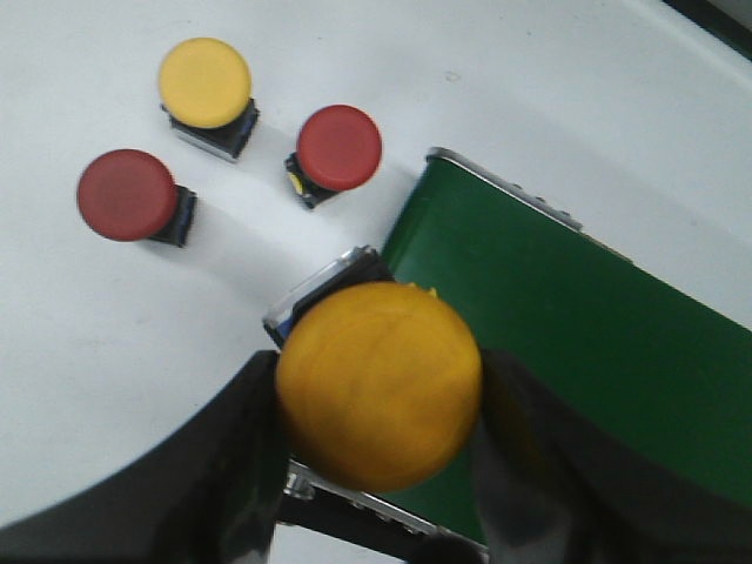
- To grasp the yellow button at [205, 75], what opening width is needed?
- ~3.7 cm.
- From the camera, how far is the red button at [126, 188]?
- ~23.6 cm.
